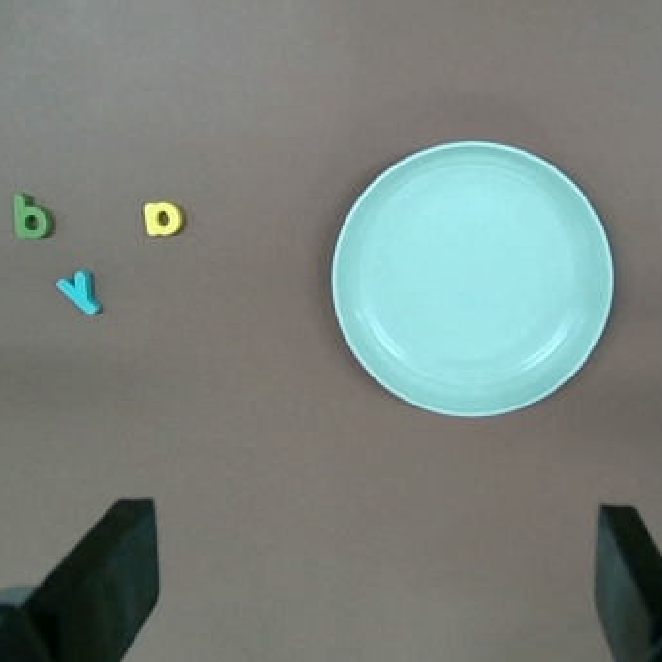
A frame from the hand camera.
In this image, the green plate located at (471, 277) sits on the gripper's right.
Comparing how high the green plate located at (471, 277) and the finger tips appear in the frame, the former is higher.
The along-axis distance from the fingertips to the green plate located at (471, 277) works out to 0.388 m.
